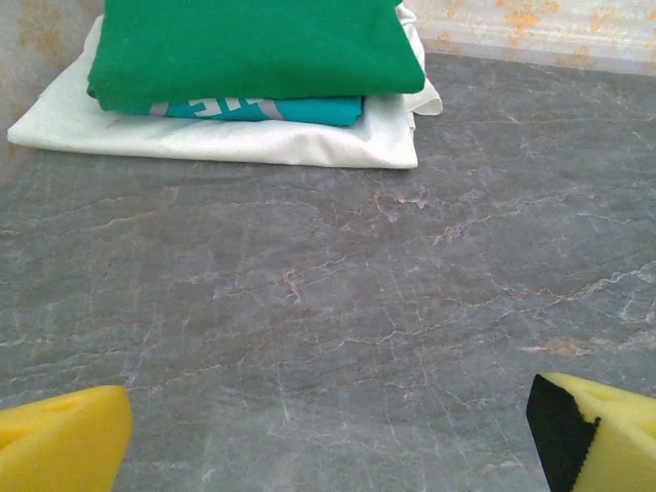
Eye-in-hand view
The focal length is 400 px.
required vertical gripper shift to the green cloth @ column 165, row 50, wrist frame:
2.9 inches up
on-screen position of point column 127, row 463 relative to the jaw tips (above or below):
below
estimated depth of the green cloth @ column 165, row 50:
11.1 inches
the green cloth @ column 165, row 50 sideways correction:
4.6 inches to the left
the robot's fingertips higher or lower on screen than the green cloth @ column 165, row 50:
lower
